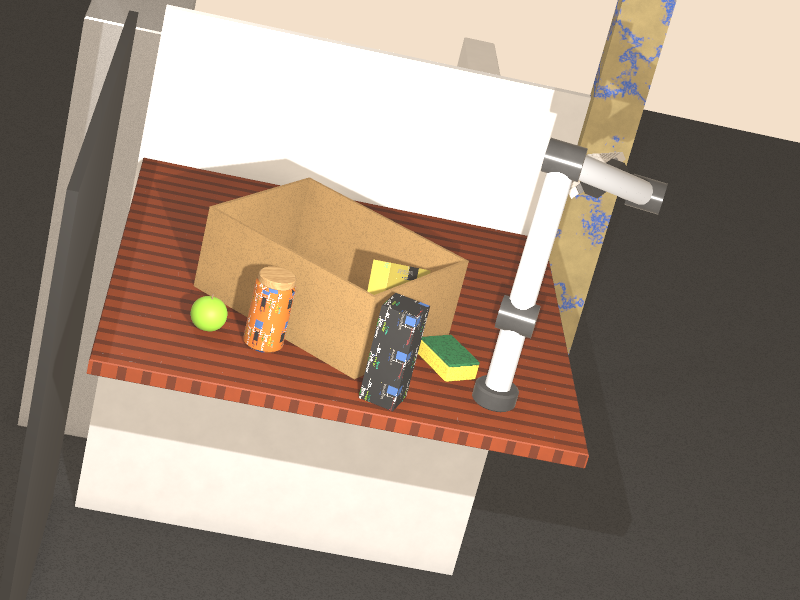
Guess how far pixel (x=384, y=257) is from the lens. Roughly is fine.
It's about 3.8 m away.
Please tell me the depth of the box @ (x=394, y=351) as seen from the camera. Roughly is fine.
3.4 m.
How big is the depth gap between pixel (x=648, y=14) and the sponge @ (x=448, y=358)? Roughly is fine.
I'd say 1.4 m.
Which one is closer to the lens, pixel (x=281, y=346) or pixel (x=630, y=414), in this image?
Going with pixel (x=281, y=346).
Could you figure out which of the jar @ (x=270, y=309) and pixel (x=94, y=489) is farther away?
Pixel (x=94, y=489), by depth.
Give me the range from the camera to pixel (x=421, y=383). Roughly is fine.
It's 3.5 m away.
